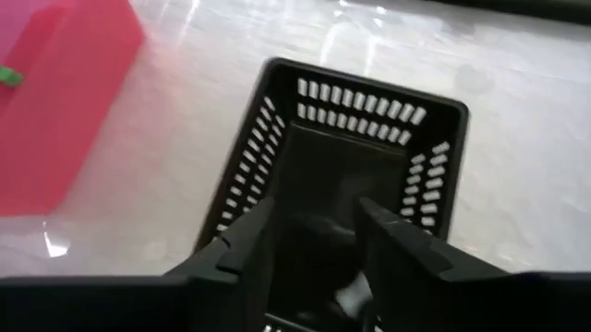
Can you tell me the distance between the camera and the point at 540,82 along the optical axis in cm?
21.2

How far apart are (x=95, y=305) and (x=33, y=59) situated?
30.4cm

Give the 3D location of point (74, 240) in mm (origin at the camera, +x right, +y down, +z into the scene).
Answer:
(-151, 52, 205)

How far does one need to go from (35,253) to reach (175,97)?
14.5 cm

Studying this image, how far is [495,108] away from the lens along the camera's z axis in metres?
0.209

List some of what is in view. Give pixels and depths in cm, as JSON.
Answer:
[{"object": "white trinket", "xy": [351, 297], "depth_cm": 17.9}]

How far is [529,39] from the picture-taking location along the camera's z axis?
0.222 meters

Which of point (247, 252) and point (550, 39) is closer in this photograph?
point (247, 252)

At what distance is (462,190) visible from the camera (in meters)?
0.196

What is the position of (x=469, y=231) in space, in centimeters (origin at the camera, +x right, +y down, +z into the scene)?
(11.1, 4.3, 18.8)

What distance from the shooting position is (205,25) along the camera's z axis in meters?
0.248

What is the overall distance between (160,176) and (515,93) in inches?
10.20

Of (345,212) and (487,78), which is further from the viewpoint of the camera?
(487,78)

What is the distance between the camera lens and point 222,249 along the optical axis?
0.224ft

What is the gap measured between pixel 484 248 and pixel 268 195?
13.9 centimetres

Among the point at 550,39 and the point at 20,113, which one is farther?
the point at 550,39

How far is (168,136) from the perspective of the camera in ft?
0.728

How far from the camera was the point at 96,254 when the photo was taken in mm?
201
